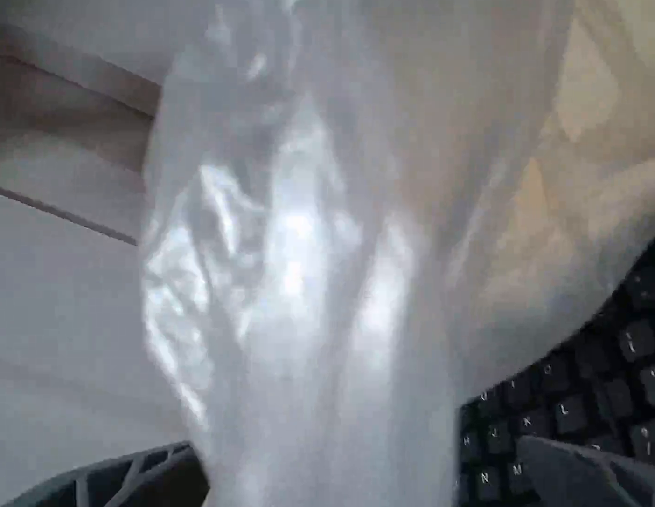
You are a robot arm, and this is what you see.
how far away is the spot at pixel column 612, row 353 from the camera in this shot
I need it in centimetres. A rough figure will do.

15

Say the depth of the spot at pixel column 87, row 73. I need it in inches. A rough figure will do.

77

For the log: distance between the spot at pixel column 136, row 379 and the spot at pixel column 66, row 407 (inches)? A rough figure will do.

10

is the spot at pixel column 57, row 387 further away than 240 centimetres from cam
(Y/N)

N

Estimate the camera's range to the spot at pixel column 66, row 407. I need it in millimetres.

1338

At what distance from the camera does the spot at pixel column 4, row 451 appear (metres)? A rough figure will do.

1.20

